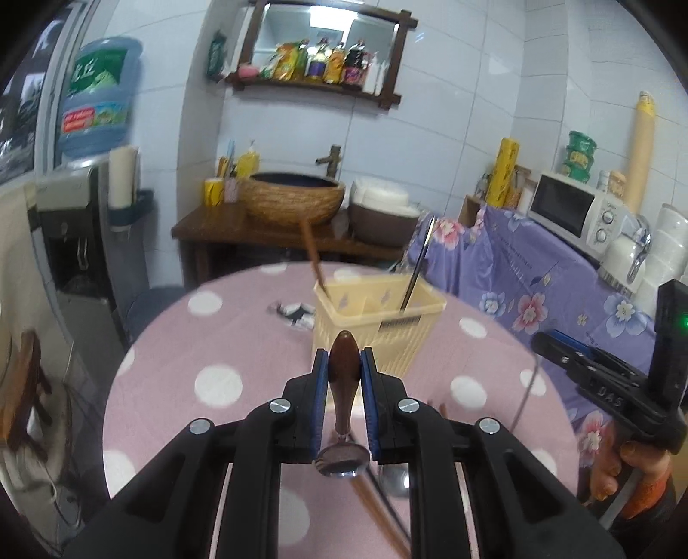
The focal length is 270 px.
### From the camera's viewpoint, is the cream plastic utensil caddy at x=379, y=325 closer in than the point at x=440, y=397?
yes

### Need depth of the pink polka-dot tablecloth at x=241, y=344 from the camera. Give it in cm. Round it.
39 cm

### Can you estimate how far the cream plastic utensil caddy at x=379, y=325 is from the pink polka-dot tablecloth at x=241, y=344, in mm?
241 mm

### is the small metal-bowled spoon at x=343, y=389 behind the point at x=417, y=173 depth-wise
no

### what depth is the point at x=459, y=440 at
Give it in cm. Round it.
7 cm

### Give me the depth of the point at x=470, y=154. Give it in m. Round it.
1.15 m

